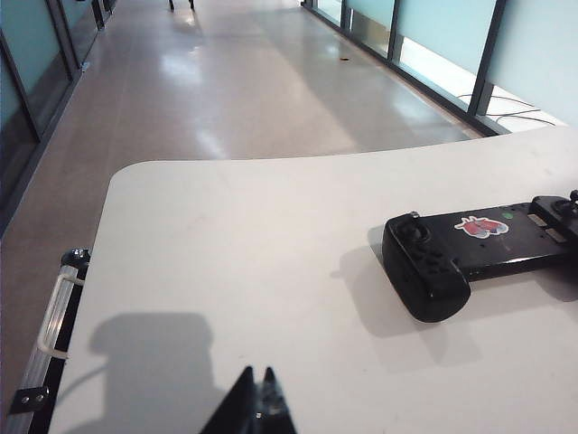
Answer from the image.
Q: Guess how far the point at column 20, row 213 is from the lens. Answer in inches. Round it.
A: 66
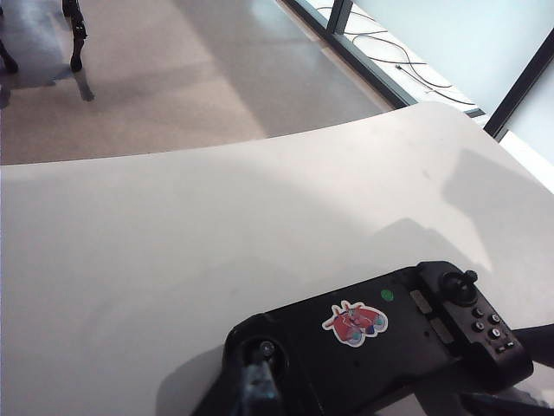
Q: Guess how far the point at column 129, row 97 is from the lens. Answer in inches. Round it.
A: 63
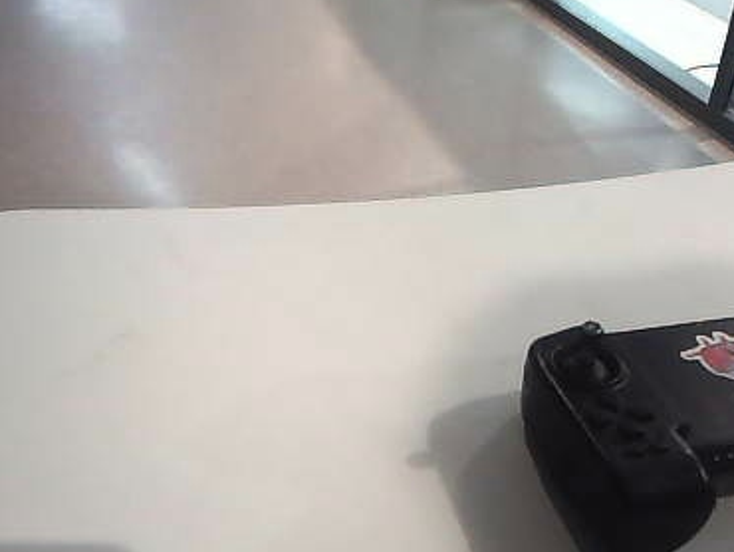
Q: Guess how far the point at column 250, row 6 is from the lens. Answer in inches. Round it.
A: 130
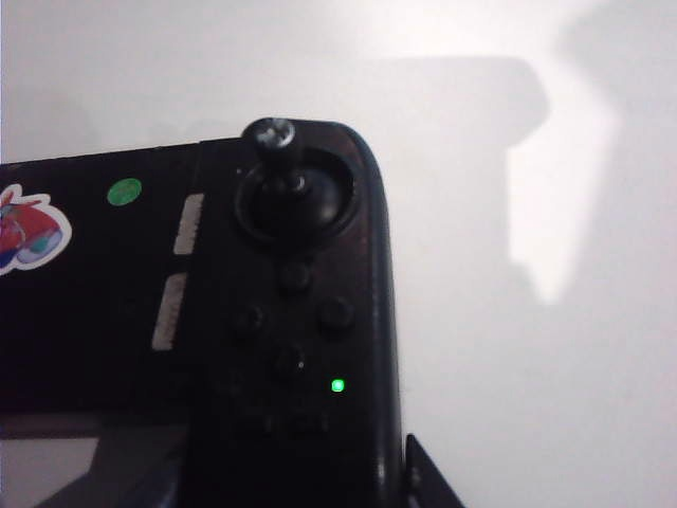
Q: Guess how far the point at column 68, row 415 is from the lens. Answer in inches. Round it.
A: 4
